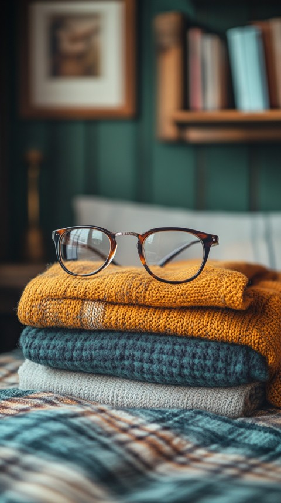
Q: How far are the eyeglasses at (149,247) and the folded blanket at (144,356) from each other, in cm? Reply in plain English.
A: About 9.9 cm.
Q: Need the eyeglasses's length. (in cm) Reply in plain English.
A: My estimate is 14.0 cm.
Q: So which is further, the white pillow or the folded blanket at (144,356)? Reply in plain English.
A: the white pillow
